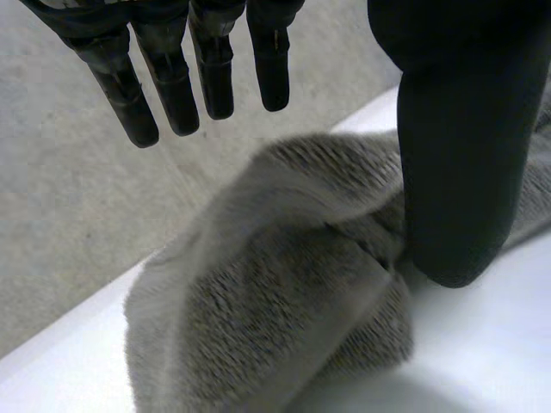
Operator: How far away does the spot at (99, 206) sit from the point where this was shot?
A) 0.304 meters
B) 0.653 meters
Robot: B
Operator: Checking: how far is the spot at (42, 121) from my camera right now?
A) 0.356 meters
B) 1.032 meters
C) 0.606 meters
Robot: C
Operator: If I'm looking through this camera, how far away is the spot at (19, 174)?
A) 1.273 meters
B) 0.593 meters
Robot: B
Operator: Tell me the distance from the viewpoint to the spot at (9, 133).
A) 0.584 meters
B) 1.002 meters
Robot: A
